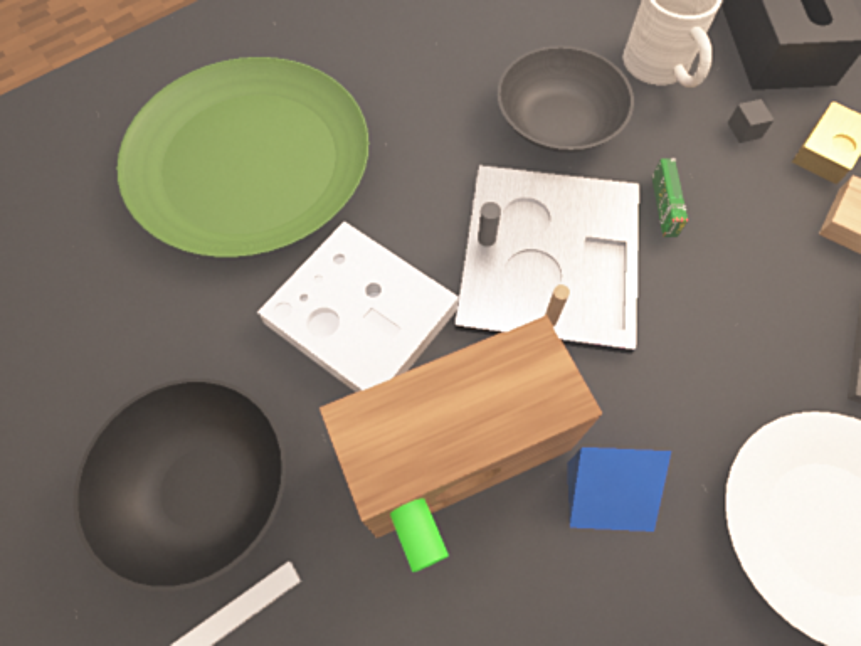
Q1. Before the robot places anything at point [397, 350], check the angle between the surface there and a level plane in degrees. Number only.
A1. 1

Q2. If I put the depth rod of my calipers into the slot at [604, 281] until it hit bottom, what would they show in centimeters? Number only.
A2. 0.8

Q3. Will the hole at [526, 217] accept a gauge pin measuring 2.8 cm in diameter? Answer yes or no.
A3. yes

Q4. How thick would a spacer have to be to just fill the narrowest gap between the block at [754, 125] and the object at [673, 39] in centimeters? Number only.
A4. 4.0

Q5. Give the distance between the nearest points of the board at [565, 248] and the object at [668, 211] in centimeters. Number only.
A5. 1.8

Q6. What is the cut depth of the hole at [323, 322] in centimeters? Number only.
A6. 1.0

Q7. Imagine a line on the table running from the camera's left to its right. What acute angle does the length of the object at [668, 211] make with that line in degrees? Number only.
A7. 90

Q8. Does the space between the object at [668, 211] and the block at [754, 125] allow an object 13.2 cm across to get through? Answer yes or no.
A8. no

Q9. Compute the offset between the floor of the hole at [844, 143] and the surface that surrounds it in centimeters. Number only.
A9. 0.4

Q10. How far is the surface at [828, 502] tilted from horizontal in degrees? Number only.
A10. 0

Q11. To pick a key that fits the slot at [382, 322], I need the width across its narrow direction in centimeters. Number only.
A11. 1.1

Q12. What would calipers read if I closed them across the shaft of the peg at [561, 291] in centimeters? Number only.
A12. 1.2

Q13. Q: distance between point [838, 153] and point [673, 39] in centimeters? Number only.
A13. 18.0

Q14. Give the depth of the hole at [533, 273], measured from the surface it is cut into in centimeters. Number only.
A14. 0.4

